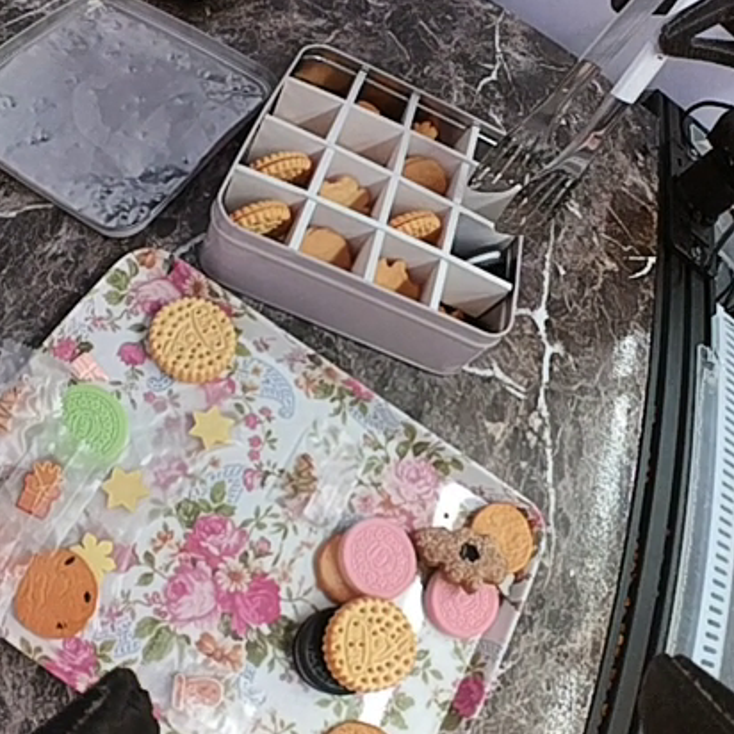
Looking at the gripper camera image, is the tray seen at (318,114) wider than 26 cm? (Y/N)

N

Someone wants to drag the tray seen at (318,114) to the lid seen at (111,100). Do they drag it right or left in the picture?

left

